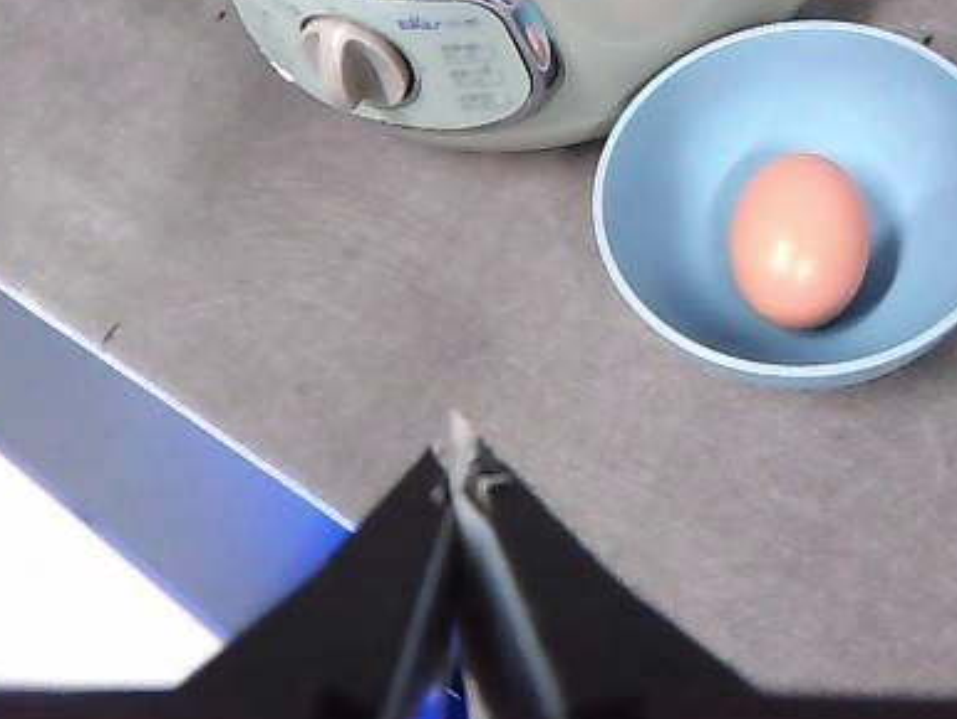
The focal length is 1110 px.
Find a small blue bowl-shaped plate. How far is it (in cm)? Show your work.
Pixel: (918, 140)
Edges: (674, 66), (944, 336)
Size in the image = √((944 - 674)² + (336 - 66)²) = 382 px
Real size ≈ 11.9 cm
Depth = focal length × real size / size in the image = 1110 × 11.9 / 382 = 34.6 cm
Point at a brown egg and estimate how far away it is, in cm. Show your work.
Pixel: (802, 236)
Edges: (799, 154), (799, 328)
Size in the image = 328 - 154 = 174 px
Real size ≈ 5.6 cm
Depth = focal length × real size / size in the image = 1110 × 5.6 / 174 = 35.7 cm
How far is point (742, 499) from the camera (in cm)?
34.8
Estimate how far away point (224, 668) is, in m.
0.081
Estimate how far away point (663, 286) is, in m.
0.354
